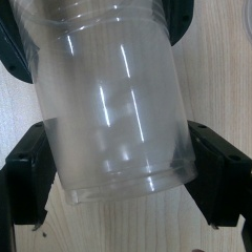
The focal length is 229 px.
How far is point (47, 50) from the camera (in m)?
0.07
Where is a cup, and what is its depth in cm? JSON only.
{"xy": [114, 105], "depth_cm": 7.3}
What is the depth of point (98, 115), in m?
0.07
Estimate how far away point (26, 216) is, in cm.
7.7
